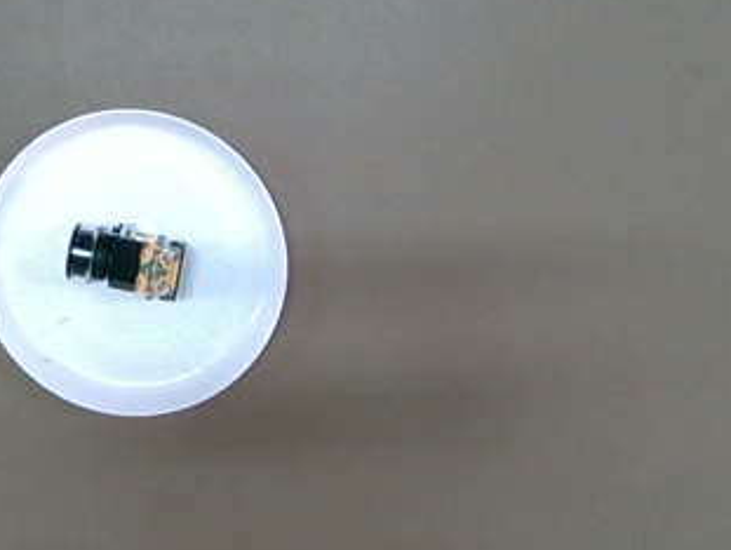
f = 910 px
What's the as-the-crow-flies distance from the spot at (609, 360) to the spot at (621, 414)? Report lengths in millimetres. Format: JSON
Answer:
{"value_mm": 37}
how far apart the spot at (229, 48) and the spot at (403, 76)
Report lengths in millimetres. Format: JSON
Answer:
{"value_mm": 103}
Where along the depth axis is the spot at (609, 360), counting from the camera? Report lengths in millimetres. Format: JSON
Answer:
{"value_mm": 586}
